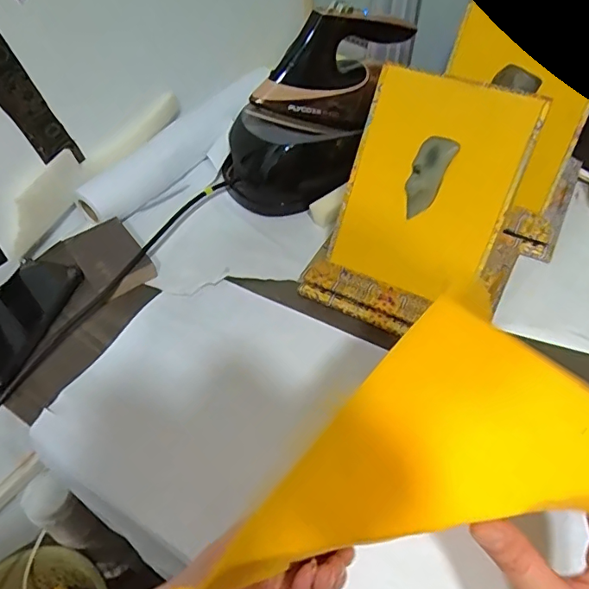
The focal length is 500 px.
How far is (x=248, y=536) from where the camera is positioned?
0.223m

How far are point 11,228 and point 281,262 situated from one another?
32.0 centimetres

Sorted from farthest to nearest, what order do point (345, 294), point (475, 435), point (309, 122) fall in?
point (309, 122) → point (345, 294) → point (475, 435)

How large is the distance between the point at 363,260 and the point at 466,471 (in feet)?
1.100

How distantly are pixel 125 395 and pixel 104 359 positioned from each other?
4.8 cm

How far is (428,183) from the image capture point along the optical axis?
18.63 inches

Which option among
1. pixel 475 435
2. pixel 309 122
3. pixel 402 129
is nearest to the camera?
pixel 475 435

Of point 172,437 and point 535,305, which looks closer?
point 172,437

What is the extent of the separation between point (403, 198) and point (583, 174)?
0.308 meters

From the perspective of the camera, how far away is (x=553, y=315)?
53.3cm

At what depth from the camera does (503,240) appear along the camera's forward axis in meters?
0.549

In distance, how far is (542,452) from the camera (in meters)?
0.198

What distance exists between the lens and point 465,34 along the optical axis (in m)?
0.559

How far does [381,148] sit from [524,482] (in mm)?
359

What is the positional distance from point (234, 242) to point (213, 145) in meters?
0.159

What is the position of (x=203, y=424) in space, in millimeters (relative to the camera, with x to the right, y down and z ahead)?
(-89, 126, 486)

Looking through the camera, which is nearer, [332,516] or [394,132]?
[332,516]

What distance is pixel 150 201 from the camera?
669mm

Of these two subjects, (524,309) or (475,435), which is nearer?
(475,435)

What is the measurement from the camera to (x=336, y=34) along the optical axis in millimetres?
574

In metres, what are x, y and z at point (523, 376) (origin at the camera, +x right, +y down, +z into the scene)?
(0.096, 0.035, 0.210)

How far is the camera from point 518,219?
0.569m

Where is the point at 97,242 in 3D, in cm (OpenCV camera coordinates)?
(-23.7, -6.3, 60.1)
